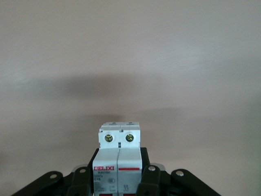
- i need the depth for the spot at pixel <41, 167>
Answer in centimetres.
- 24 centimetres
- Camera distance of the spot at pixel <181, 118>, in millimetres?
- 227 millimetres
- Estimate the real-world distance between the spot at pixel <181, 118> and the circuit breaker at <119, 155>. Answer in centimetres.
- 13 centimetres
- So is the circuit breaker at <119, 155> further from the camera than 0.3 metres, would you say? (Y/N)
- N
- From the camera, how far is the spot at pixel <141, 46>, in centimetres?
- 21 centimetres
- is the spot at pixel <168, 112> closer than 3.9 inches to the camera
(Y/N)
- N
